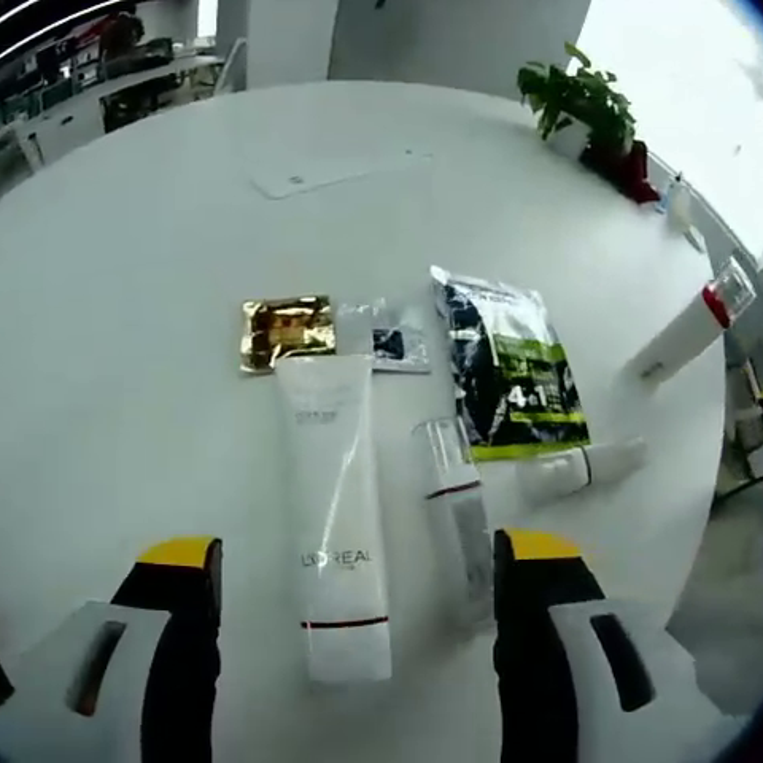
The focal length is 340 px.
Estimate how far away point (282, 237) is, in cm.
28.0
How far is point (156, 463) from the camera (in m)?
0.175
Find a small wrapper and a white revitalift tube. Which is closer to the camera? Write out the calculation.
Small wrapper: at (293, 326), depth ≈ 23.1 cm
White revitalift tube: at (325, 390), depth ≈ 20.3 cm
Comparison: 20.3 < 23.1
Closer: white revitalift tube
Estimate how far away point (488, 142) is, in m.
0.524
